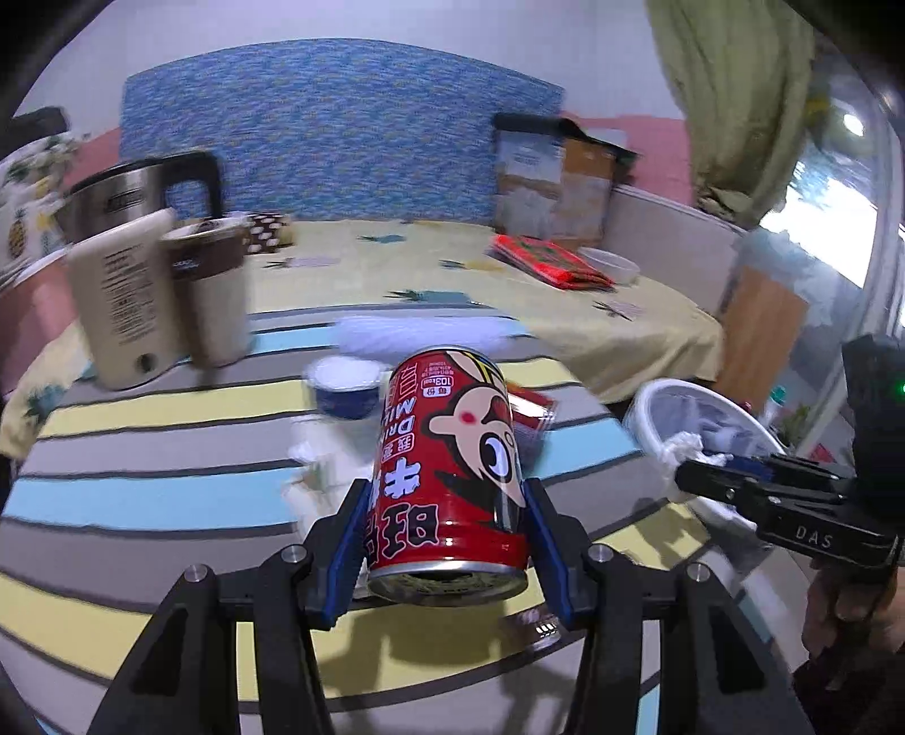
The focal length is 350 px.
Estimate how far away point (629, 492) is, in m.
0.231
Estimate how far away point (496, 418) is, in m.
0.114
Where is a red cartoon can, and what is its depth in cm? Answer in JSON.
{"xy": [444, 539], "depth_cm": 8.0}
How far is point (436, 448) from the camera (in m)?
0.098
